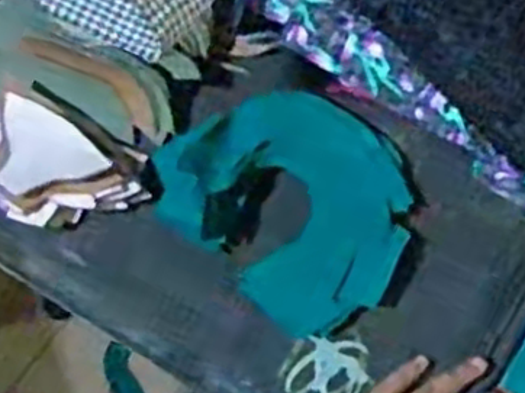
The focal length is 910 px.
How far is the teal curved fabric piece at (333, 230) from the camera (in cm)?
56.0
